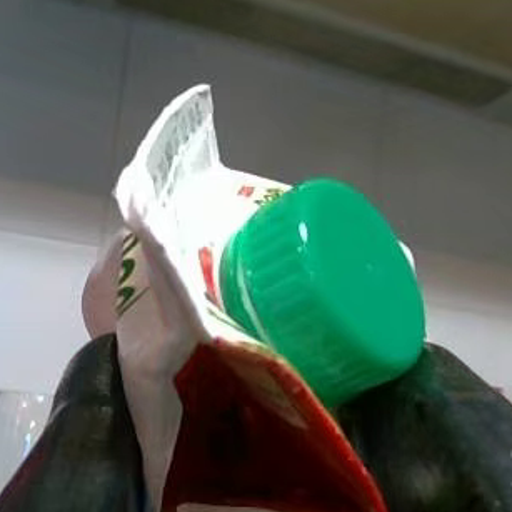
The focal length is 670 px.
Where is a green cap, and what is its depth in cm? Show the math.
Pixel: (316, 276)
Edge pixels: (254, 213), (409, 368)
Apparent size = √((409 − 254)² + (368 − 213)²) = 219 px
Physical size ≈ 2.5 cm
Depth = focal length × physical size ÷ apparent size = 670 × 2.5 ÷ 219 = 7.6 cm
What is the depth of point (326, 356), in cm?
7.2
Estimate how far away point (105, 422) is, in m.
0.07
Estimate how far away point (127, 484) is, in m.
0.07
